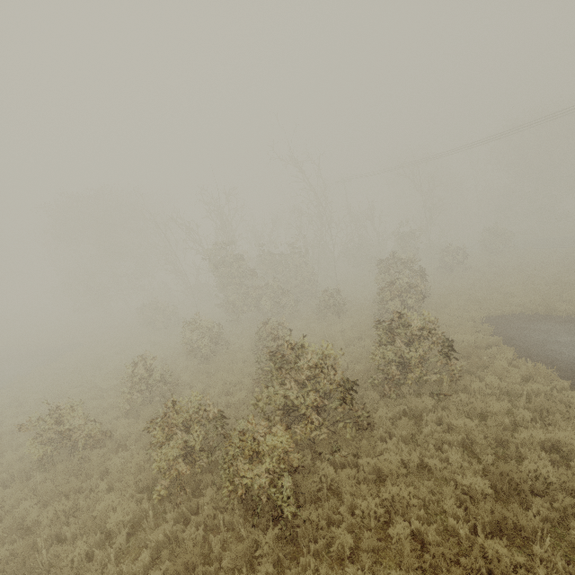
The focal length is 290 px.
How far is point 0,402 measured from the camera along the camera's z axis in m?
14.6

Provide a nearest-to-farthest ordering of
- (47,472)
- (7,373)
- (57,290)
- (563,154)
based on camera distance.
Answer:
1. (47,472)
2. (7,373)
3. (563,154)
4. (57,290)

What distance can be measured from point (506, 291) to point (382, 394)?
13.3 metres

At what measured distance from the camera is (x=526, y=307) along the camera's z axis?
15172mm

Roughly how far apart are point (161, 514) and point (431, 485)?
637cm

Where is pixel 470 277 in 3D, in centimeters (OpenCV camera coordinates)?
(1413, -80, 2222)

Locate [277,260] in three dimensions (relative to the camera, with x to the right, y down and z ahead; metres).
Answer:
(-0.88, -2.25, 24.41)

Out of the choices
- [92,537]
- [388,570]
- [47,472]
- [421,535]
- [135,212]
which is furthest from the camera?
[135,212]

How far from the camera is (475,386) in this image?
891 cm

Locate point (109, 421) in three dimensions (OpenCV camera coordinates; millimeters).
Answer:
(-7177, 5406, 11570)

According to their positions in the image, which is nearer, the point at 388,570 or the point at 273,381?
the point at 388,570

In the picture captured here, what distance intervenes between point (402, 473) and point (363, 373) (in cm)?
514

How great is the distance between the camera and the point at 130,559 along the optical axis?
20.1 ft

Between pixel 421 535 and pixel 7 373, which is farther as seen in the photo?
pixel 7 373

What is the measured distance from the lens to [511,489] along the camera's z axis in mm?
5906

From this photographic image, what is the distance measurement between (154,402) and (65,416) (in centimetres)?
307

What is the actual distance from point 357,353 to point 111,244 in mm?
29021

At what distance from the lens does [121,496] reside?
7254 mm

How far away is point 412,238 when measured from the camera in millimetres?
26281

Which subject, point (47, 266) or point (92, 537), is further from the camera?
point (47, 266)

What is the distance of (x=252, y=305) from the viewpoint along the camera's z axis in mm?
20672

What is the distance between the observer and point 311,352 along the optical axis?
754cm
